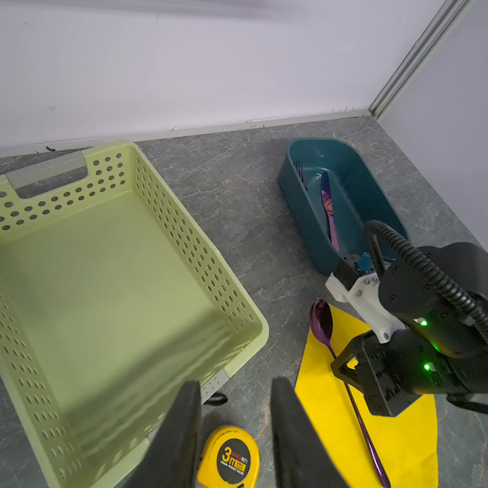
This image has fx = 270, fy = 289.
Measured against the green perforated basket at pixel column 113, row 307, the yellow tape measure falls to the right in the image.
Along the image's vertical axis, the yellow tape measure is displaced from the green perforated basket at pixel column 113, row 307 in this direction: down.
